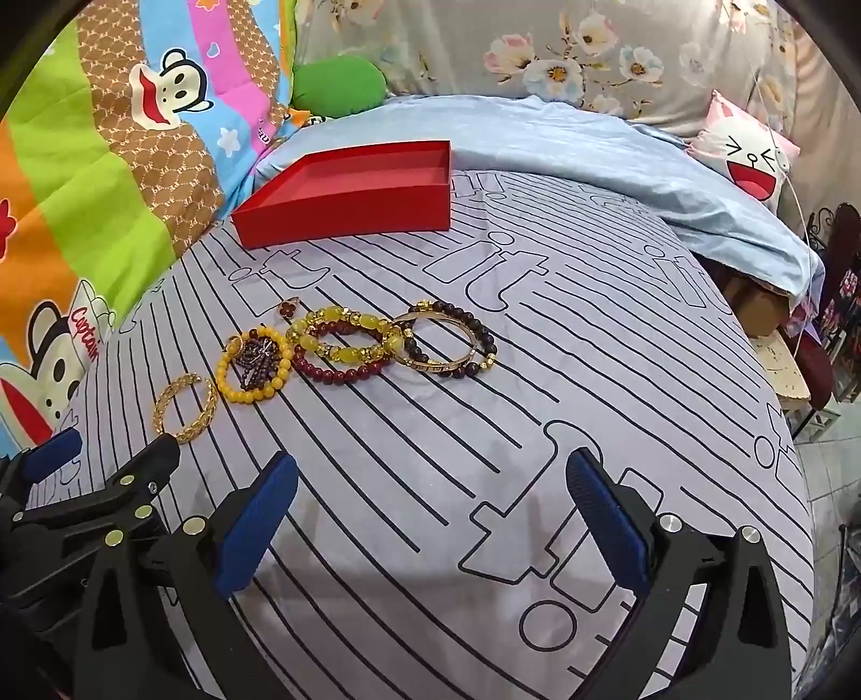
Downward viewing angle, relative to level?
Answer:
47 deg.
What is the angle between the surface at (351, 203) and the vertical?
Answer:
1 deg.
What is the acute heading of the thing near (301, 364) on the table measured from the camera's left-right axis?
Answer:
10 deg.
